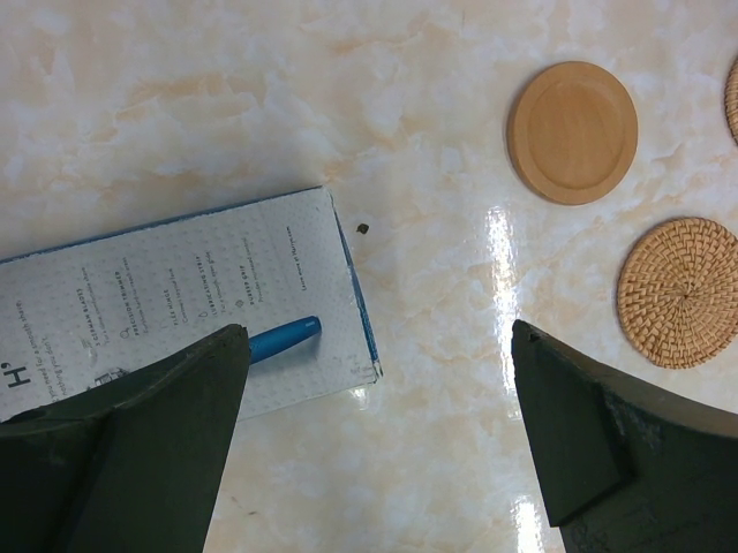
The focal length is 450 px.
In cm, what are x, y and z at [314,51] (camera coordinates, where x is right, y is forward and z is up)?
(-3.5, 26.1, 13.2)

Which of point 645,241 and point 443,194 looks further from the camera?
point 645,241

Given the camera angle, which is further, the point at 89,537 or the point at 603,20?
the point at 603,20

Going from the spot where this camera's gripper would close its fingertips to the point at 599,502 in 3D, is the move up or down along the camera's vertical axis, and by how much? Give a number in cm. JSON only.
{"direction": "down", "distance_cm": 2.5}

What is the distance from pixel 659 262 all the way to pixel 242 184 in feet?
0.923

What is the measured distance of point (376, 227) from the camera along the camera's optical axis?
27.8 centimetres

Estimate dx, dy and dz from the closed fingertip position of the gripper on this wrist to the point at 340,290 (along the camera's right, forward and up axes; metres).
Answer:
(-0.019, 0.095, 0.012)

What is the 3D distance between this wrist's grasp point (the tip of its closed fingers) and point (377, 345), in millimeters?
138

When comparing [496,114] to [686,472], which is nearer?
[686,472]

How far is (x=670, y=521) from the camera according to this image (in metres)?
0.067

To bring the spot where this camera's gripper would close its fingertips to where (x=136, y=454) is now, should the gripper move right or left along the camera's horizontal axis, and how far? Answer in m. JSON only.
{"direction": "left", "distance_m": 0.046}

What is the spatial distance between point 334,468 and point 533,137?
0.807 ft

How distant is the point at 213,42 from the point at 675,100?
301mm

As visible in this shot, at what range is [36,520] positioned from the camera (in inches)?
2.48

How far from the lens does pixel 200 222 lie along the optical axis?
0.228m

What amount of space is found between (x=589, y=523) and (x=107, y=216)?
0.869 feet

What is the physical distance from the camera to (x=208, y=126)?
0.255 m

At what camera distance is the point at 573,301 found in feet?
1.004

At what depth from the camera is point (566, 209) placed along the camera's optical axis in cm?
29.8

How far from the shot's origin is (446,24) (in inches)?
10.74

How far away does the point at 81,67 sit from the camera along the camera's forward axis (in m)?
0.241

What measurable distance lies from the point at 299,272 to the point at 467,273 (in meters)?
0.113

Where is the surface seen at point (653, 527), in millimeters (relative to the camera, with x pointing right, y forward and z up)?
(45, 71, -40)

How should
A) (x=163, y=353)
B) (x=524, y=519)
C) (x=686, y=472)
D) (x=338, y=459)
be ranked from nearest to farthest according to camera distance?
(x=686, y=472)
(x=163, y=353)
(x=338, y=459)
(x=524, y=519)

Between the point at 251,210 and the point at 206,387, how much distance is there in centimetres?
13.4

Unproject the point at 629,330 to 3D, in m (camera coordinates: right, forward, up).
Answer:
(0.177, 0.312, -0.037)

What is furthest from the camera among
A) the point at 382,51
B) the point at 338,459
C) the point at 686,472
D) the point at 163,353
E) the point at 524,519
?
the point at 524,519
